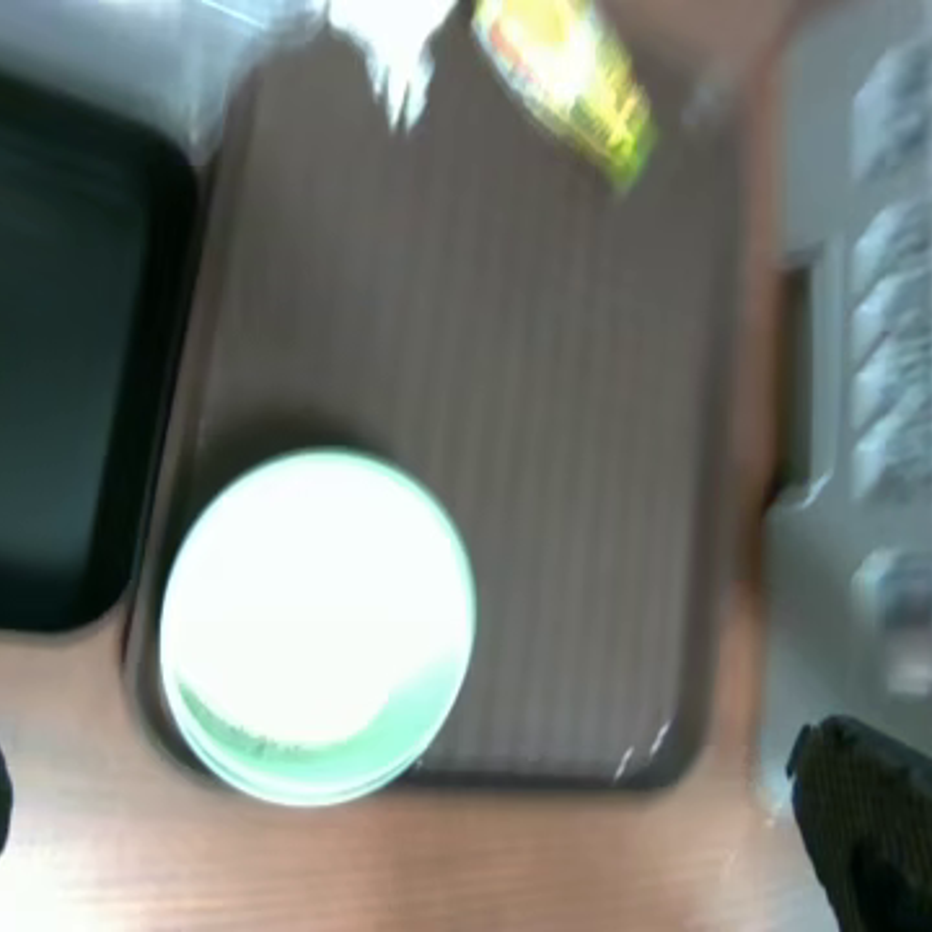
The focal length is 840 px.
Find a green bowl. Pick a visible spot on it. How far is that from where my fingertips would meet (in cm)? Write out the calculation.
Where the fingertips would meet: pixel (388, 763), depth ≈ 9.5 cm
Green bowl: pixel (317, 630), depth ≈ 33.6 cm
Ahead = object depth − fingertip depth = 33.6 − 9.5 = 24.1 cm
Right of the fingertips ≈ -3.1 cm
Down from the fingertips ≈ 3.2 cm
Total distance = √(ahead² + right² + down²) = √(24.1² + (-3.1)² + 3.2²) = 24.5 cm
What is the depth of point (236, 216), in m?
0.348
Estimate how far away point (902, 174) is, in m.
0.455
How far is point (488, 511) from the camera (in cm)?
39.5
